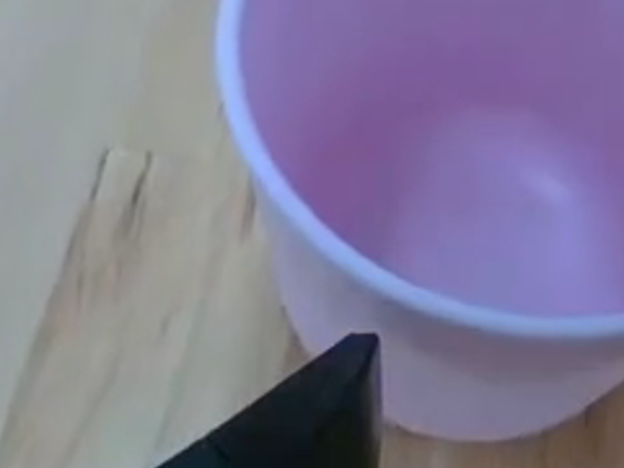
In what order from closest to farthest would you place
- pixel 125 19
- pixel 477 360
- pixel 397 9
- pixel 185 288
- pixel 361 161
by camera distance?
pixel 477 360 → pixel 397 9 → pixel 361 161 → pixel 185 288 → pixel 125 19

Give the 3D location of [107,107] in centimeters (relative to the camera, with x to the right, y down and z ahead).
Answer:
(-4.9, -3.1, 21.5)

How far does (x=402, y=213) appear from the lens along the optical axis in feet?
0.573

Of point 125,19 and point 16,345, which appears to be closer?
point 16,345

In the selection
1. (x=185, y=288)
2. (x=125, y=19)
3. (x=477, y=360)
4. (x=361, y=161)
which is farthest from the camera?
(x=125, y=19)

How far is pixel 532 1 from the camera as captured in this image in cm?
14.4

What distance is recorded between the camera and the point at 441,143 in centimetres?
17.5

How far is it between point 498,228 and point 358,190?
30mm

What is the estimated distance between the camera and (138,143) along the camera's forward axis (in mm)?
210

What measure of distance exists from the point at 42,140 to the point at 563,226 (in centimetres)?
12.4

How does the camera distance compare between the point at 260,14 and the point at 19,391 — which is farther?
the point at 19,391

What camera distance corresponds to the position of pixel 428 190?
0.575ft

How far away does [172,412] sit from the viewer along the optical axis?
0.184m

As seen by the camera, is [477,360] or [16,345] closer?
[477,360]

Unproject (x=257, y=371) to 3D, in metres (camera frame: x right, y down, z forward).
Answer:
(-0.011, 0.030, 0.186)

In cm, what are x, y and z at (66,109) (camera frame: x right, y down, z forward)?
(-5.8, -3.0, 21.5)

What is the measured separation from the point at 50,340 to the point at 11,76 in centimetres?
7.0

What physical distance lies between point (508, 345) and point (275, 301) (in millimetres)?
102

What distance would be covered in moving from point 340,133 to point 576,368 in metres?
0.071

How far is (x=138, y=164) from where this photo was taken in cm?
20.8

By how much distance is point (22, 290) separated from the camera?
0.197 metres

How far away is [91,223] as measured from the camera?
0.664ft
